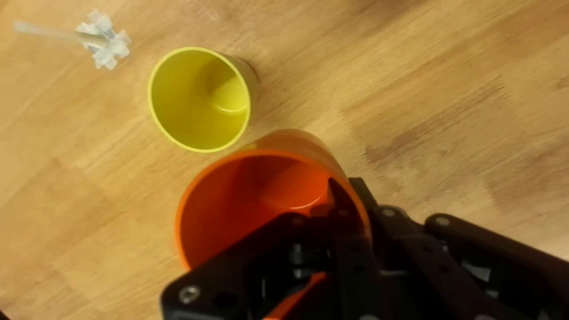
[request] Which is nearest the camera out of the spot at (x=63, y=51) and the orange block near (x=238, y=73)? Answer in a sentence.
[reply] I don't see an orange block.
[request] Give me the depth of the spot at (x=60, y=285). Answer in inches. A rough figure will do. Tell me briefly.
[reply] Close to 18 inches.
